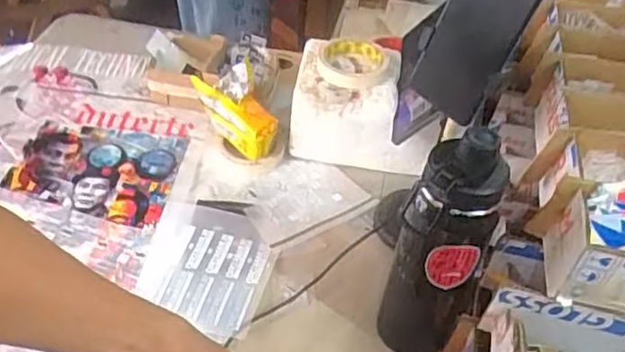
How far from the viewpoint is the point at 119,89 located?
1009 millimetres

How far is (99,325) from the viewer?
0.476 metres

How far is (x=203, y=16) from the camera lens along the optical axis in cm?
167.9

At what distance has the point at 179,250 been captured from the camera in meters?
0.758

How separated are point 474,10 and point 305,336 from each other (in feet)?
1.237

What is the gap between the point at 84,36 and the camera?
3.574 ft

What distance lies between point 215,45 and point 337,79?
10.36 inches

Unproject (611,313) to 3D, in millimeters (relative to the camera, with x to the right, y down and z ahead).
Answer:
(255, 118, 555)

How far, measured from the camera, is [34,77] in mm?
1009

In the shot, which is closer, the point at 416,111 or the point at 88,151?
the point at 416,111

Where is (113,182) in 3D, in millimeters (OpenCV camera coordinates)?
(-268, 8, 850)

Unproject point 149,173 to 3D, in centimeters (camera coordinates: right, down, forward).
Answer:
(-22.2, -0.4, 86.5)

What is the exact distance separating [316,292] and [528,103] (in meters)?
0.338

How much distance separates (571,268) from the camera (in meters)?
0.530

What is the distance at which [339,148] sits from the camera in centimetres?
89.2

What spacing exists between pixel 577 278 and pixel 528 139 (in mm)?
257

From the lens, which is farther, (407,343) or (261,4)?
(261,4)

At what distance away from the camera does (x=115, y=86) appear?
1.020 m

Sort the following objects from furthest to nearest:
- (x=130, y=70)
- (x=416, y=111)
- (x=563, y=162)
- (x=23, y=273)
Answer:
(x=130, y=70), (x=416, y=111), (x=563, y=162), (x=23, y=273)

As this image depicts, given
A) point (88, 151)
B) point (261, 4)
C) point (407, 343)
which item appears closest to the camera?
point (407, 343)

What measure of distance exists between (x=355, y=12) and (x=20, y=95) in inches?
26.82

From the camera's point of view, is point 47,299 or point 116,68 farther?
point 116,68

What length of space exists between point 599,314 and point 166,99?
2.177ft
